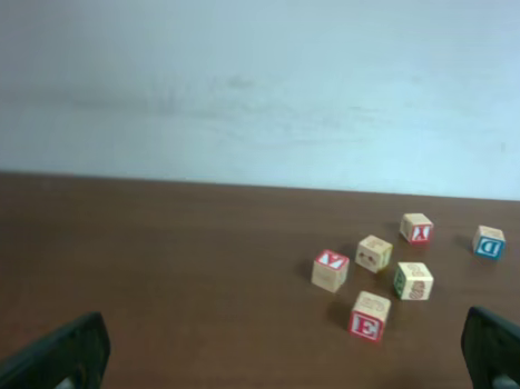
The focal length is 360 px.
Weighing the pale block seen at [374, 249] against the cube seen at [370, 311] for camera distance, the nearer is the cube.
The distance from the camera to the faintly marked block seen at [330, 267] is 15 inches.
